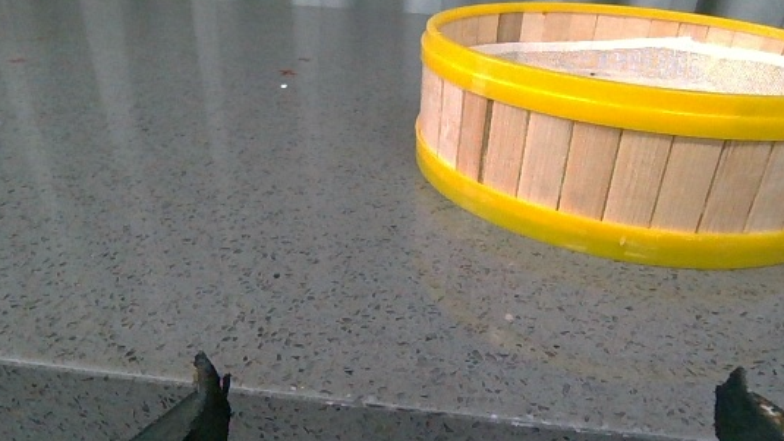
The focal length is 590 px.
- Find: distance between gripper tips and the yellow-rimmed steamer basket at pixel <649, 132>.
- about 15 cm
